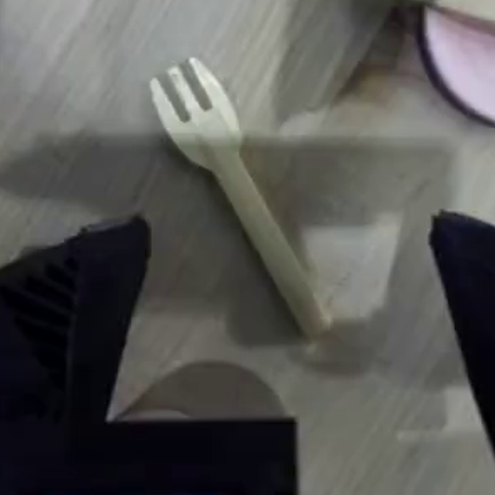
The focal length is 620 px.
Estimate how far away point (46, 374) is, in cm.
13.8
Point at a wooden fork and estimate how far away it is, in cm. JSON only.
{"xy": [199, 118], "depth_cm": 22.2}
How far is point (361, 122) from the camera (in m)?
0.232
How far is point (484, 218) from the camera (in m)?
0.242
